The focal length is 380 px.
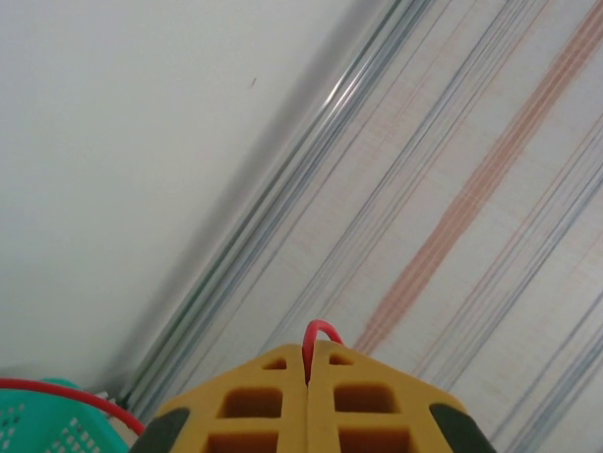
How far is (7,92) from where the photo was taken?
291 mm

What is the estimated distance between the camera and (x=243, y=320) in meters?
0.618

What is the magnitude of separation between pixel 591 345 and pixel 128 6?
628 millimetres

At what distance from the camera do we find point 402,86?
22.86 inches

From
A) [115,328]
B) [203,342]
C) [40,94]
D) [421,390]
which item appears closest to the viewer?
[421,390]

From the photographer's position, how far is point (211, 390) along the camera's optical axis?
7.0 cm

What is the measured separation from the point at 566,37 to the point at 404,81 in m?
0.219

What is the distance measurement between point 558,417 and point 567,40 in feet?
1.621

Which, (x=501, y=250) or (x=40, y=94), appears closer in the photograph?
(x=40, y=94)

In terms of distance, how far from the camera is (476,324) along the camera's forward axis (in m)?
0.512

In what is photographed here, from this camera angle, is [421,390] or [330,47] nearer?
[421,390]

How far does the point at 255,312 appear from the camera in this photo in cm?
61.4

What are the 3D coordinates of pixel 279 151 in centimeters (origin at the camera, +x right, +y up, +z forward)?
(-3.5, 12.3, 62.7)

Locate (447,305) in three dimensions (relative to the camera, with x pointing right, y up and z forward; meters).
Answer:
(0.200, -0.109, 0.527)

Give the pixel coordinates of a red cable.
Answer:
[324, 326]

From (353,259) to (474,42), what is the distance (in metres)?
0.366

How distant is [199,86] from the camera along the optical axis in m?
0.447

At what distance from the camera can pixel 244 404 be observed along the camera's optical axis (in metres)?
0.073
